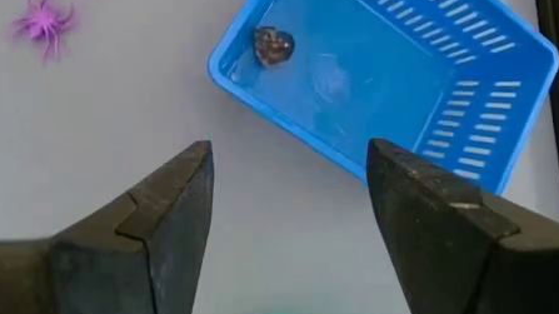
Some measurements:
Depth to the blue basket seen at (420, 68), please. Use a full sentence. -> The depth of the blue basket is 25 centimeters.
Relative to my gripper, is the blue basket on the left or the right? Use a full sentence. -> The lateral correction needed for the blue basket is to the right.
